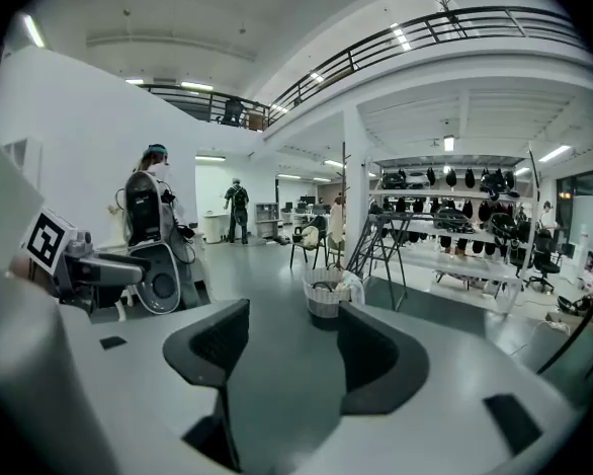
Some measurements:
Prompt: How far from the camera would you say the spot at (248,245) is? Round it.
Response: 409 centimetres.

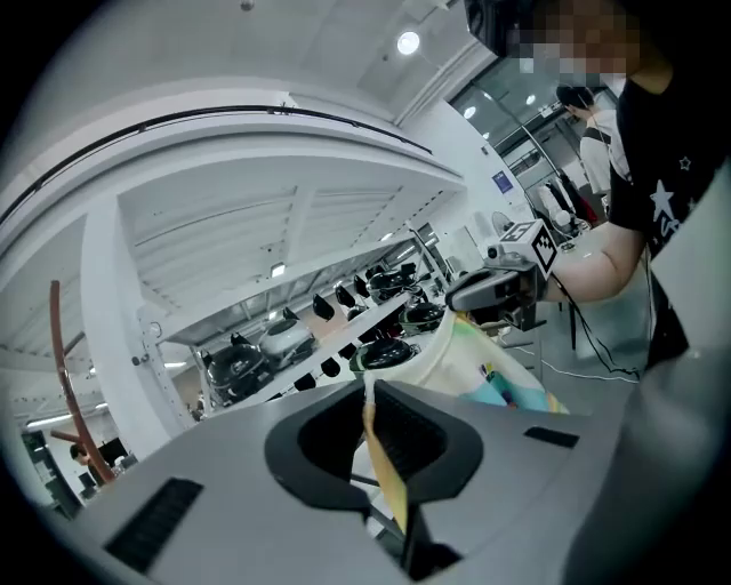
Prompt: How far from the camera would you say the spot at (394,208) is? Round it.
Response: 349 centimetres.

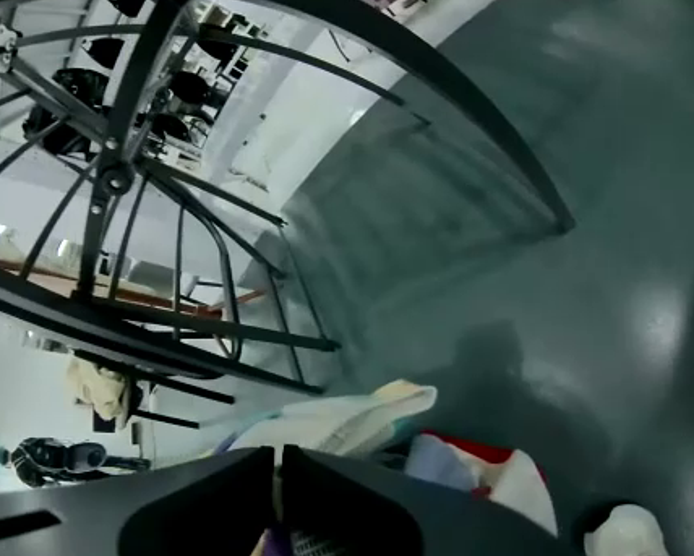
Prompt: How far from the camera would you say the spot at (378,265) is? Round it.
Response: 62 centimetres.

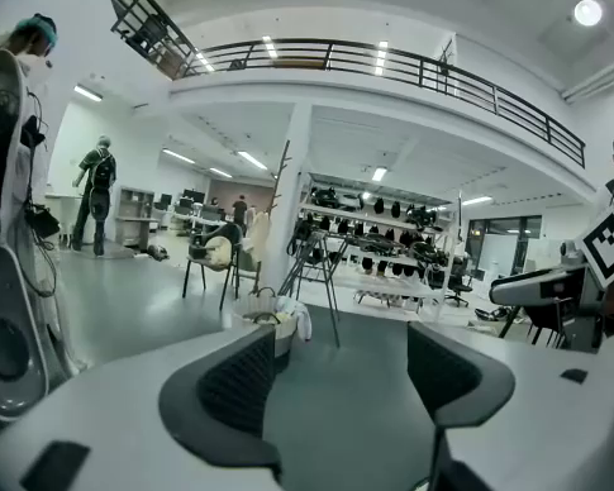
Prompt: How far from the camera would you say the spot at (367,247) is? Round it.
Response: 224 centimetres.

